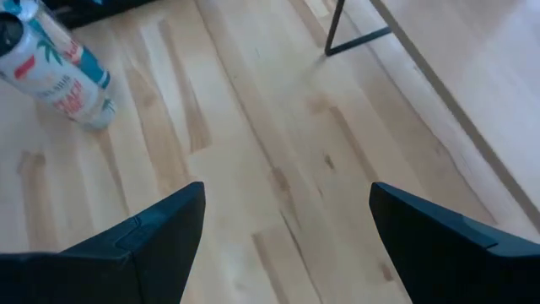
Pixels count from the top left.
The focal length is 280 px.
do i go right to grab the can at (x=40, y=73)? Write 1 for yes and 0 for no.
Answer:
0
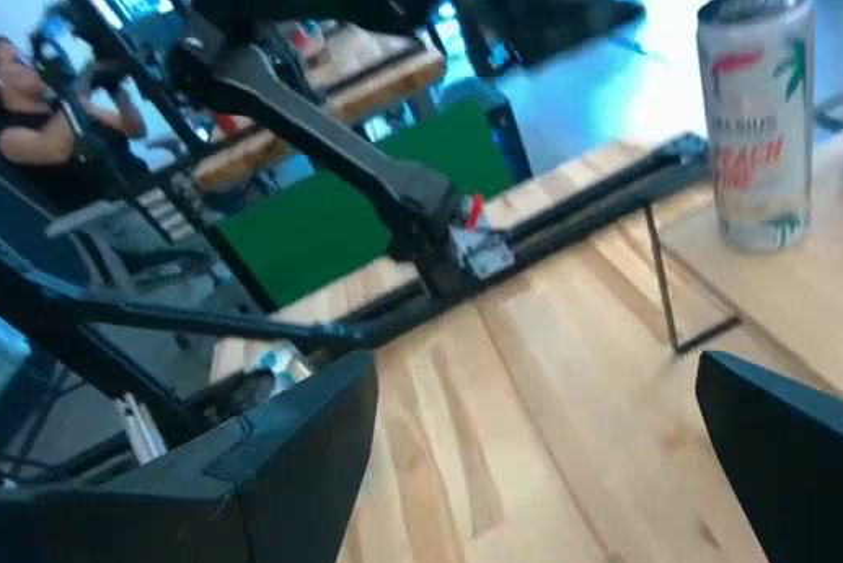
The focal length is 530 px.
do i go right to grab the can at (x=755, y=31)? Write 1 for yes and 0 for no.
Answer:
1
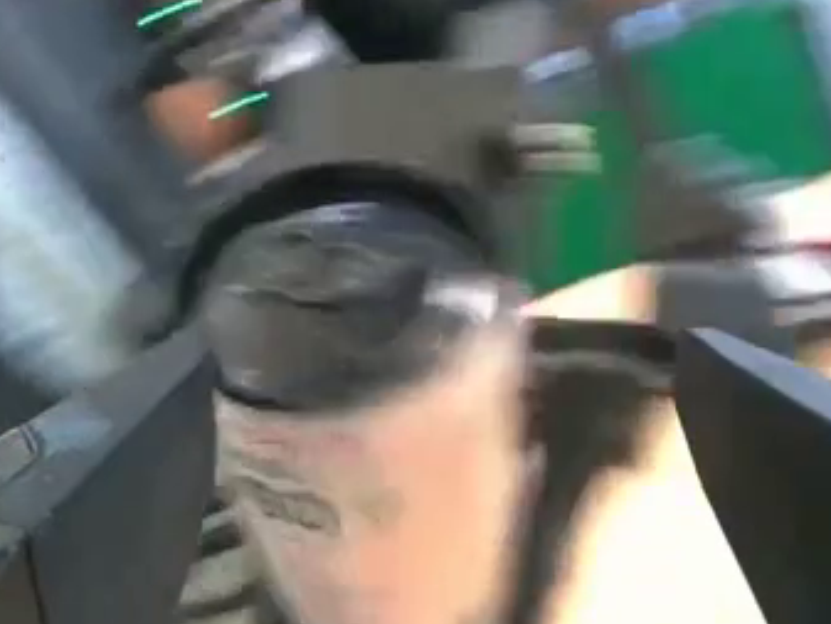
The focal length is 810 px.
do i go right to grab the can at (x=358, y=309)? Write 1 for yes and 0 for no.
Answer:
0
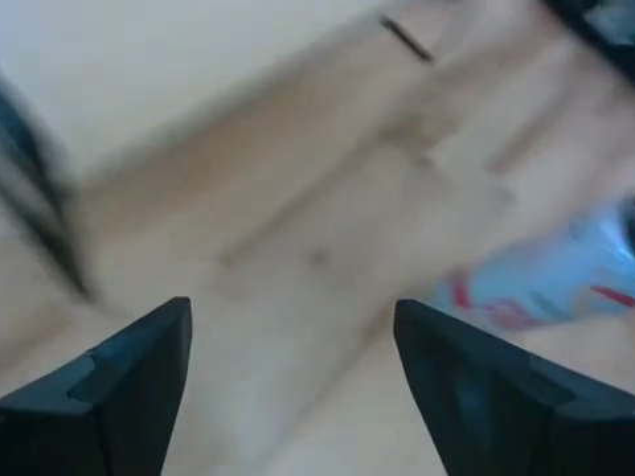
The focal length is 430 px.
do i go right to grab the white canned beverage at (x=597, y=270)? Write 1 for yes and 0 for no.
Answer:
1
